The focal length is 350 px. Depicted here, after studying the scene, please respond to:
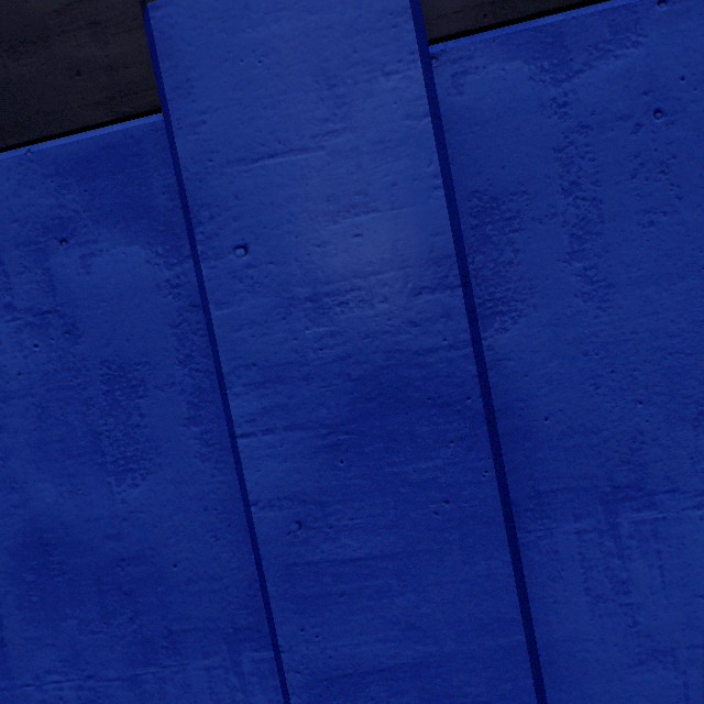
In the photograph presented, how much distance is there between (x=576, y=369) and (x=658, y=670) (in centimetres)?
155

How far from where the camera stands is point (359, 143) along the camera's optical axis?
1.23 metres

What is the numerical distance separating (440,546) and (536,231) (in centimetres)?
145

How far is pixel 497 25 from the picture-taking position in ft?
5.44

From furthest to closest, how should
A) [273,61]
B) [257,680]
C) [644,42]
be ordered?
[257,680] > [644,42] > [273,61]

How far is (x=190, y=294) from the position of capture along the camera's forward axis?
1804 mm

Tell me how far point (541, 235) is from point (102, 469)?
8.32 ft

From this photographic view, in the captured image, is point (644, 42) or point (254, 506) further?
point (644, 42)

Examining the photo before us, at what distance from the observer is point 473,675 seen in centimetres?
129

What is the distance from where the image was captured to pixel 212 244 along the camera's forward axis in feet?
4.19

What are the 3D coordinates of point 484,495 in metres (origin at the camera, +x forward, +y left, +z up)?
(1.26, -0.47, -0.51)

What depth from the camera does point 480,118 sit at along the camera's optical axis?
1675 mm

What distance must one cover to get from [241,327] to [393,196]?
0.71 m

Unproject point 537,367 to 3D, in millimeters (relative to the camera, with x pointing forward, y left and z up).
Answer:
(1710, -900, -77)

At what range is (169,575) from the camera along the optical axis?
1881 millimetres

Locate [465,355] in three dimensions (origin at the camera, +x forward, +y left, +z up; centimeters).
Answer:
(124, -40, -1)

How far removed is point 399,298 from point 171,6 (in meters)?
1.32

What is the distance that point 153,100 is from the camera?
5.81 ft

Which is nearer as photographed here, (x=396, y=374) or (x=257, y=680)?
(x=396, y=374)

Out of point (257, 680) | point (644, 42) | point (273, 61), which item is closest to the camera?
point (273, 61)

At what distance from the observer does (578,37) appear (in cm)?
163

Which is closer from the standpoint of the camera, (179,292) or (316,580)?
(316,580)

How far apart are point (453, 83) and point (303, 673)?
2607mm
